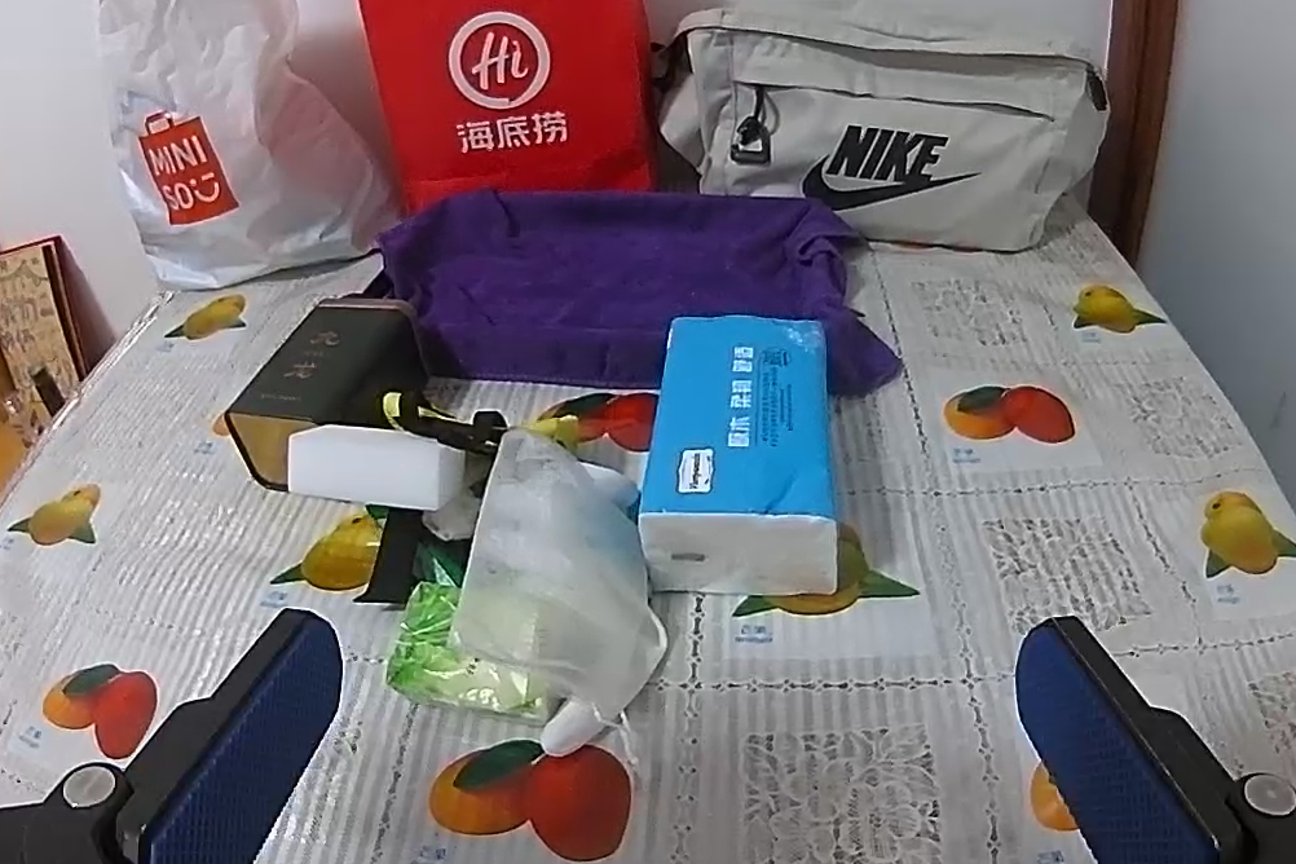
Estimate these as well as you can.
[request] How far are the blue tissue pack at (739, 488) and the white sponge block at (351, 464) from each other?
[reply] I'd say 18.5 centimeters.
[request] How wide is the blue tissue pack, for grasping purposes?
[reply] It measures about 8.5 centimeters.
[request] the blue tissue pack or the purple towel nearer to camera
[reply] Looks like the blue tissue pack.
